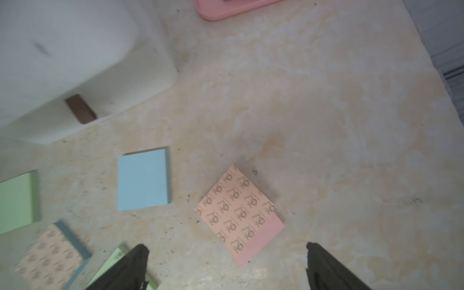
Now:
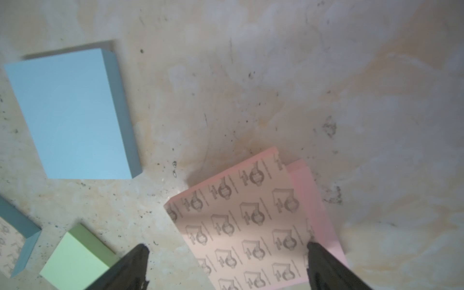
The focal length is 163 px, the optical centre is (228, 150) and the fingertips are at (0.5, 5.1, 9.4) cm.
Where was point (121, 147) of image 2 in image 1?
[165, 187]
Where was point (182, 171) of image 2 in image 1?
[192, 199]
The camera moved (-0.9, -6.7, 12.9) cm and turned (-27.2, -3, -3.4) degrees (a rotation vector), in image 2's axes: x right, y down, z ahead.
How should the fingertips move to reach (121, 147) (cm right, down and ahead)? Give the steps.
Same point in image 1: (165, 187)
Lens distortion: small
With the camera's turn undone = (165, 187) rotated by (27.2, 3, 3.4) degrees = (174, 105)
Parallax in x = 174 - 121 = 53 px
Pixels from centre = 174 - 228 = -54 px
Depth = (focal length * move right - pixels from centre * move ahead) / parallax = (163 * (-0.9) - (-54) * 12.9) / 53 = (-146.7 - (-696.6)) / 53 = 549.9 / 53 = 10.4 cm
Right of the camera = (x - centre x) * depth / focal length = (121 - 228) * 10.4 / 163 = -6.8 cm
Down from the camera = (y - centre y) * depth / focal length = (147 - 150) * 10.4 / 163 = -0.2 cm
Offset = (right, down, depth) - fingertips = (-6.8, -0.2, 10.4) - (0.5, 5.1, 9.4) = (-7.3, -5.3, 1.0) cm
Between the fingers? no
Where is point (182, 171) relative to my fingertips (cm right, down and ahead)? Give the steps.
Same point in image 1: (192, 199)
Lens distortion: small, but non-square pixels can throw off triangulation
Depth by eye ~ 11.6 cm
Right of the camera = (x - centre x) * depth / focal length = (182 - 228) * 11.6 / 163 = -3.3 cm
Down from the camera = (y - centre y) * depth / focal length = (171 - 150) * 11.6 / 163 = 1.5 cm
Offset = (right, down, depth) - fingertips = (-3.3, 1.5, 11.6) - (0.5, 5.1, 9.4) = (-3.8, -3.6, 2.2) cm
Between the fingers? no
